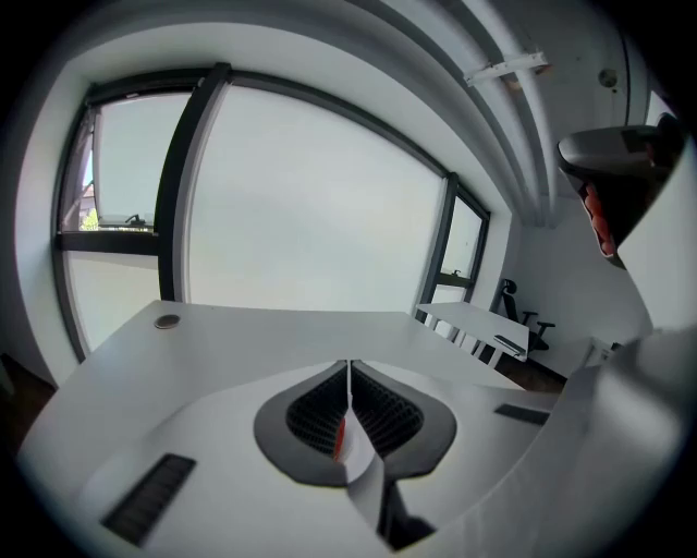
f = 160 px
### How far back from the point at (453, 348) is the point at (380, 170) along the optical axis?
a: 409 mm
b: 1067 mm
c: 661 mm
a

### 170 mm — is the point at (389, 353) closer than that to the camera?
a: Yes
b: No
b

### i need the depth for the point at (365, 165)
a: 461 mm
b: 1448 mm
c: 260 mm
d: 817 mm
d

